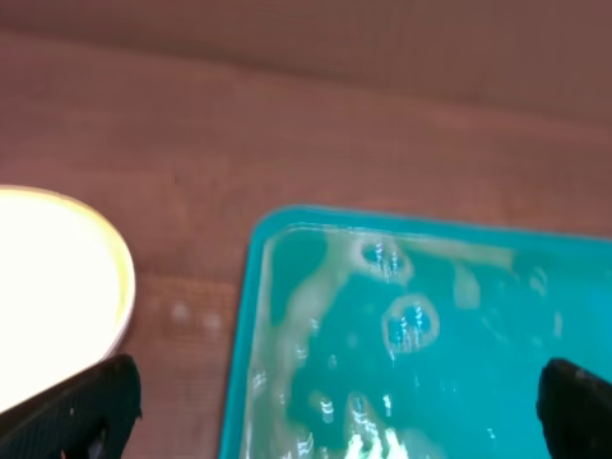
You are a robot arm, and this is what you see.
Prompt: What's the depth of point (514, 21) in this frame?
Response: 53.1 centimetres

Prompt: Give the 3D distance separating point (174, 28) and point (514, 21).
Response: 45.5 centimetres

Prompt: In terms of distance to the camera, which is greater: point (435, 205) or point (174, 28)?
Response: point (174, 28)

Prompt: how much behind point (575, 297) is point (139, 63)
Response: 20.2 centimetres

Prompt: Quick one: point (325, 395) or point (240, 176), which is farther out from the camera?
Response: point (240, 176)

